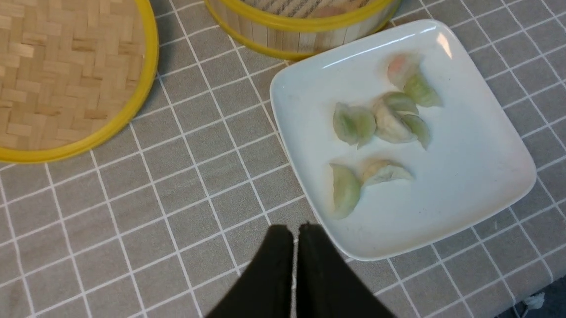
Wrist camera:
In a per-half count of items, which half's total, left or right, does the plate at (474,170) not add to? Left
Would the centre of the photo get closer to the plate at (474,170) if the plate at (474,170) were nudged slightly leftward? Yes
